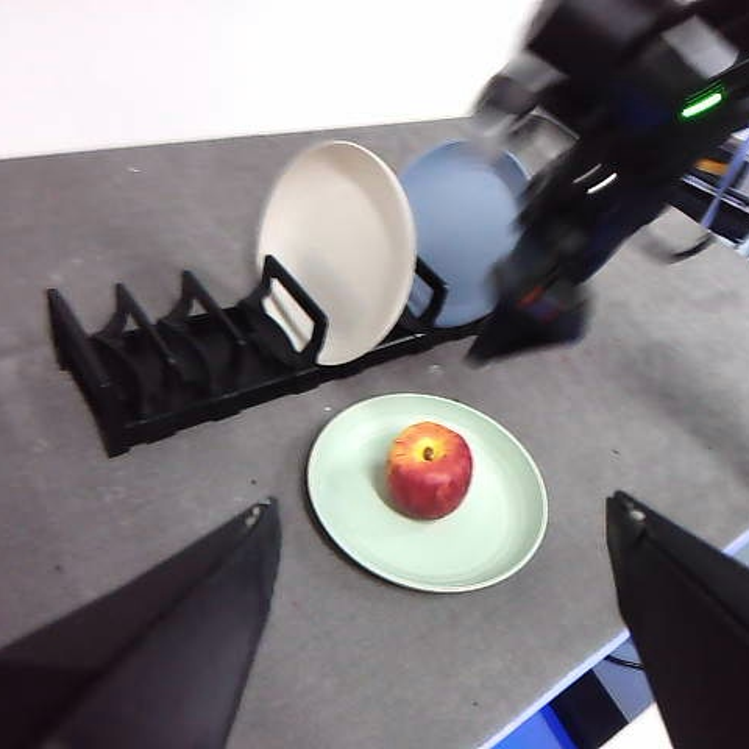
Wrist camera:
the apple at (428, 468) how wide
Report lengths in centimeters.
6.7
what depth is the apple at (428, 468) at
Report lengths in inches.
21.3
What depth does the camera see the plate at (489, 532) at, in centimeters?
58.3
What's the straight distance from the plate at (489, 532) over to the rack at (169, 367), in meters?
0.307
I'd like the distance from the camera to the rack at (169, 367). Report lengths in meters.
0.611
